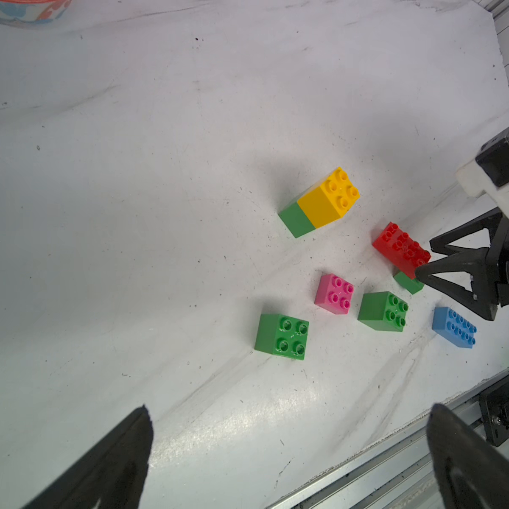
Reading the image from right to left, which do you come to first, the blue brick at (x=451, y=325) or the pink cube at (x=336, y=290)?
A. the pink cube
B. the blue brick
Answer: B
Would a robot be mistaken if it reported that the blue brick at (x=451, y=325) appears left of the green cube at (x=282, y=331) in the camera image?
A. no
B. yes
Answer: B
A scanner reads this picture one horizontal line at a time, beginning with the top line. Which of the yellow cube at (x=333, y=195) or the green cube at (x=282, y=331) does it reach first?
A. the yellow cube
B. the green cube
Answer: A
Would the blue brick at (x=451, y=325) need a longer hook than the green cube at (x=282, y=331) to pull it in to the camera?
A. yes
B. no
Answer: A
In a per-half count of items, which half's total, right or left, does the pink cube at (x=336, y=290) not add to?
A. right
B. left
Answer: B
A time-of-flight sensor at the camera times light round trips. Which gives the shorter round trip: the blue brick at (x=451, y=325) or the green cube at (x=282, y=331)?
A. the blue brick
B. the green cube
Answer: B
